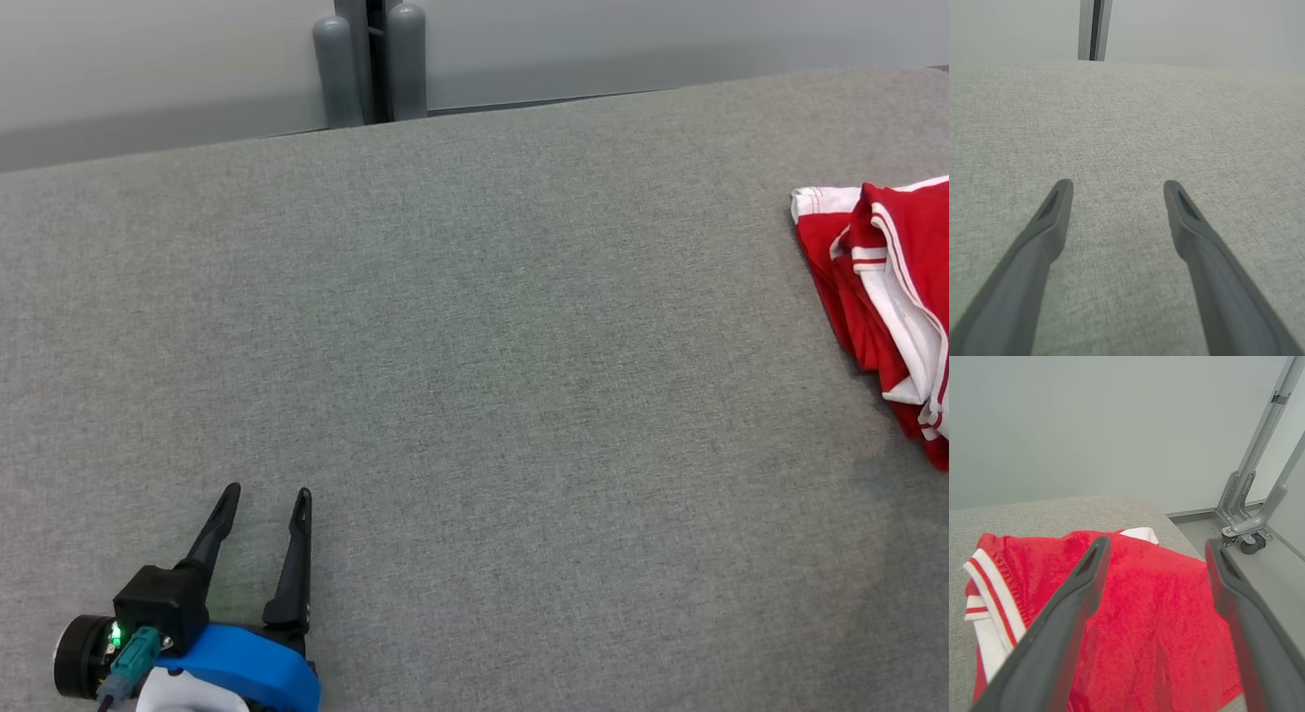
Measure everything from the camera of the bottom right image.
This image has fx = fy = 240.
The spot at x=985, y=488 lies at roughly 583 millimetres from the camera.
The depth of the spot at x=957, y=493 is 570 millimetres.
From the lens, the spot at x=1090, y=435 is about 579 millimetres away.
